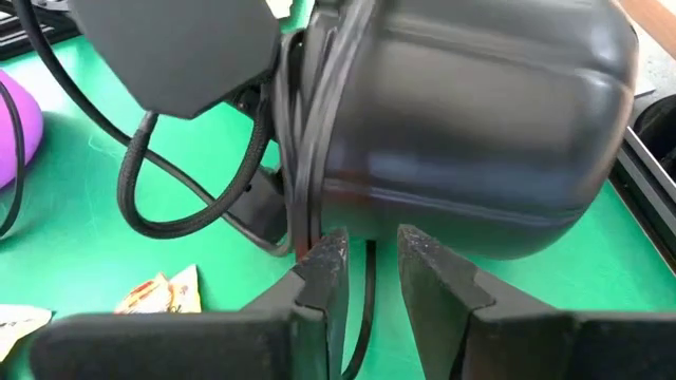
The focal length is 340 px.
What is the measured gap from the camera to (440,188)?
0.483ft

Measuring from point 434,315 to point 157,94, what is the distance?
11.9 cm

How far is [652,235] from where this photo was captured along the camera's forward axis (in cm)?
22.6

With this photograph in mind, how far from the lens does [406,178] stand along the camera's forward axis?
0.146m

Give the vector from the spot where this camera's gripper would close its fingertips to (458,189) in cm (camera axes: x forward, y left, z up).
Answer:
(3.8, -4.2, 1.8)

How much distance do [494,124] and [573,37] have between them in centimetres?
4.9

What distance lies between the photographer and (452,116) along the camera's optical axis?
0.138 metres

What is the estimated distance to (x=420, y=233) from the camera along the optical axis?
98mm

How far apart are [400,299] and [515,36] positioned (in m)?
0.174

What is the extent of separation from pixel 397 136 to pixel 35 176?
415 millimetres

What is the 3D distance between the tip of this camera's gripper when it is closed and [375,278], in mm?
148

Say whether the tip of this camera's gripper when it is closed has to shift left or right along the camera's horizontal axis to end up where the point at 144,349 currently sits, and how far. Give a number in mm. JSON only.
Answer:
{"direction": "left", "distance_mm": 30}

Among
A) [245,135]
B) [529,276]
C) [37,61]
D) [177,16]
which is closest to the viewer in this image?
[177,16]

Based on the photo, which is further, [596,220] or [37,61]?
[37,61]

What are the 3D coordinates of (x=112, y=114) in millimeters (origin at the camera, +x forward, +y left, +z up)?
(385, 254, 83)

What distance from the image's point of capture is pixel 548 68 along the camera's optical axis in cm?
13.8

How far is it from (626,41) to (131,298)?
1.086 ft

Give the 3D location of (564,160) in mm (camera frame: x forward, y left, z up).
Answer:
(140, -93, 11)

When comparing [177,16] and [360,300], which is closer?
[177,16]

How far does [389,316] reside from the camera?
23.6cm

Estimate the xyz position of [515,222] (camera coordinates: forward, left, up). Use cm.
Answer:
(15.4, -8.1, -1.5)

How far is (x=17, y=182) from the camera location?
321mm

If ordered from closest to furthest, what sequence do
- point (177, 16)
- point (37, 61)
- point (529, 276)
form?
1. point (177, 16)
2. point (529, 276)
3. point (37, 61)

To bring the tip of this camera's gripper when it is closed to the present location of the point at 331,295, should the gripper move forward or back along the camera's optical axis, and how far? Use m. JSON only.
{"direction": "back", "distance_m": 0.039}

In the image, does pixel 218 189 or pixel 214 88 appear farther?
pixel 218 189

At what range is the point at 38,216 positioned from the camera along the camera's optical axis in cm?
33.9

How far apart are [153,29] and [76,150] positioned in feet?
1.100
